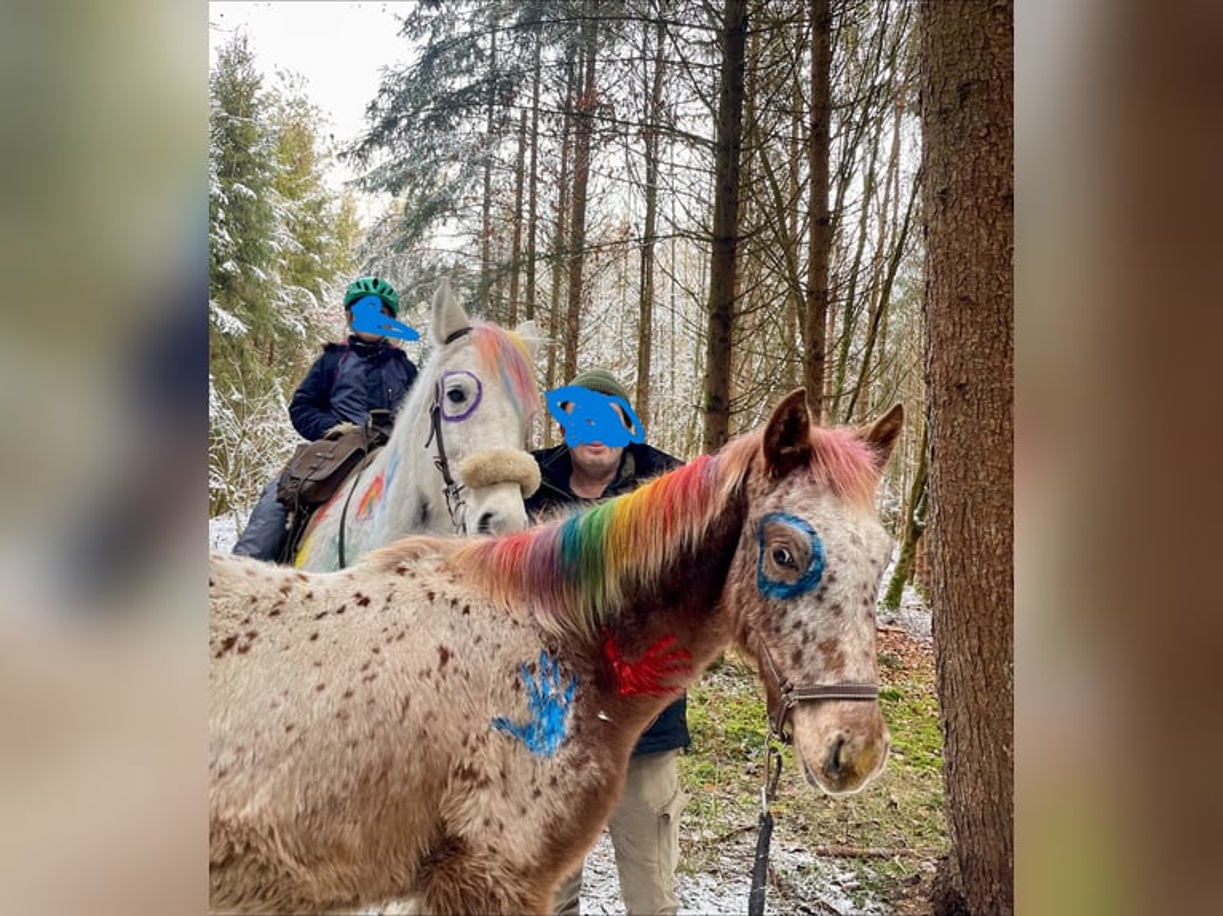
Q: how long is the thing, the dark jacket @ (623, 484)
Measure in m. Leave out the unit.
A: 0.80
Q: From the white horse @ (444, 446), how far is the dark jacket @ (623, 484)? Measure in m. Leave out the unit.
A: 0.44
